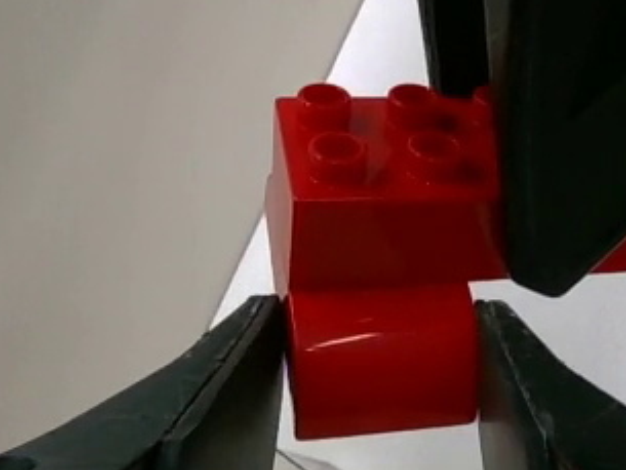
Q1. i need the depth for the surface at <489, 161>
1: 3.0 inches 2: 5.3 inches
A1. 2

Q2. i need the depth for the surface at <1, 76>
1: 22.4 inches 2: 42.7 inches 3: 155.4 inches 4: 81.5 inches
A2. 1

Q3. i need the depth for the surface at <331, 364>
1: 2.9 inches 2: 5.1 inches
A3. 2

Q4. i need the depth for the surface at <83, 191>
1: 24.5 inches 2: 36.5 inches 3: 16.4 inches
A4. 1

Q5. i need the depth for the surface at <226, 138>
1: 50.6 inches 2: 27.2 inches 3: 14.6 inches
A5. 2

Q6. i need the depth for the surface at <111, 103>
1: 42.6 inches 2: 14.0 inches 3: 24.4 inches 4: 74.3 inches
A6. 3

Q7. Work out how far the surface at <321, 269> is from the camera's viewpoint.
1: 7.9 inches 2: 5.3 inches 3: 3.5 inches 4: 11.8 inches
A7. 2

